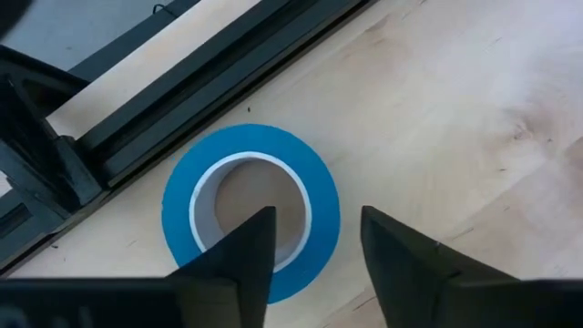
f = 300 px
1. Estimate the extra distance from the camera to the spot at (28, 22) compared with the spot at (172, 32).
~87.1 centimetres.
2. What's the depth to the spot at (414, 25)?
~12.0 centimetres.
3. Which is at less depth: the spot at (557, 194) or the spot at (440, 310)?
The spot at (440, 310).
4. Can you tell if the spot at (295, 94) is more than 20 centimetres away from the camera? Return a boolean.
False
5. How far away does the spot at (483, 50) sit from the point where this was shot?
~11.9 centimetres.
6. For the log: distance between the spot at (28, 22) and the spot at (440, 310)?
~141.3 centimetres.
